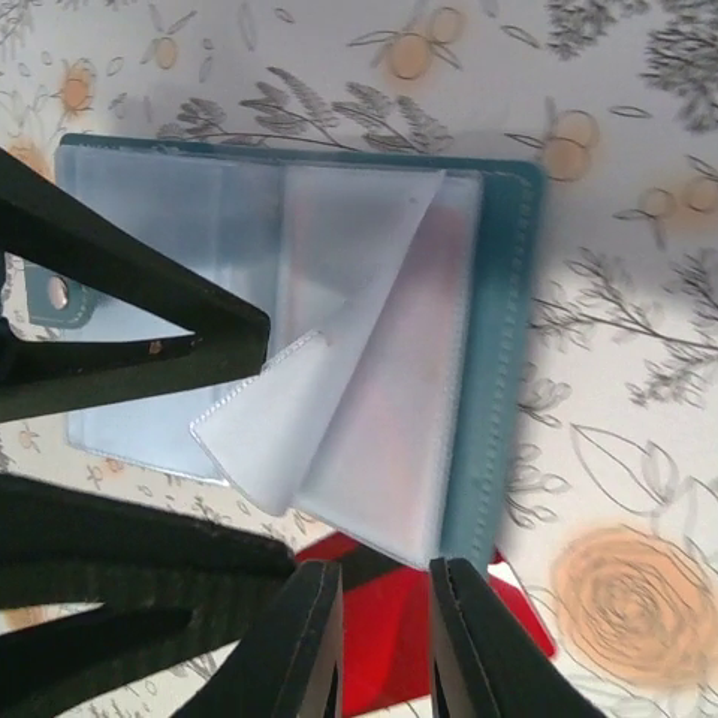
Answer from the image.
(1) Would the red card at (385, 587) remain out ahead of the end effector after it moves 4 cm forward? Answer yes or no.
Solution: yes
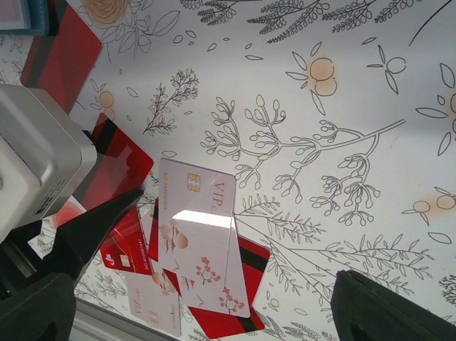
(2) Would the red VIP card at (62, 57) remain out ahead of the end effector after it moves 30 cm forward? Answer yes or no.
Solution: no
